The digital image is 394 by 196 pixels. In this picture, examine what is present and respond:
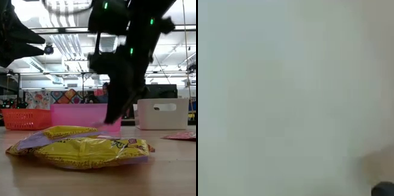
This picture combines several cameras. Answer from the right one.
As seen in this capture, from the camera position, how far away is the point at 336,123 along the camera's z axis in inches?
5.35

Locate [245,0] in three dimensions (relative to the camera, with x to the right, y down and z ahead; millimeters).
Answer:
(-16, -34, 152)

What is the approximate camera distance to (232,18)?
0.501 feet

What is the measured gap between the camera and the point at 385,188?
0.099 meters

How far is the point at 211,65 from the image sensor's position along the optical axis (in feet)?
0.500

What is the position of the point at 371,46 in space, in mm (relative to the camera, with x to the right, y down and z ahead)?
(26, -18, 136)

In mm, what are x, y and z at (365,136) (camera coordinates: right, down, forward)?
(24, 13, 132)

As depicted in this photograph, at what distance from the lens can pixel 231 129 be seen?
5.78 inches

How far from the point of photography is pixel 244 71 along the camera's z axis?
0.148 meters

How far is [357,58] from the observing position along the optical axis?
0.450 ft

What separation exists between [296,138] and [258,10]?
0.157ft

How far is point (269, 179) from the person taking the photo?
140mm

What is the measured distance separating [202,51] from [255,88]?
24 mm

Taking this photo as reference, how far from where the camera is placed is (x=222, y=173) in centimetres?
14.5
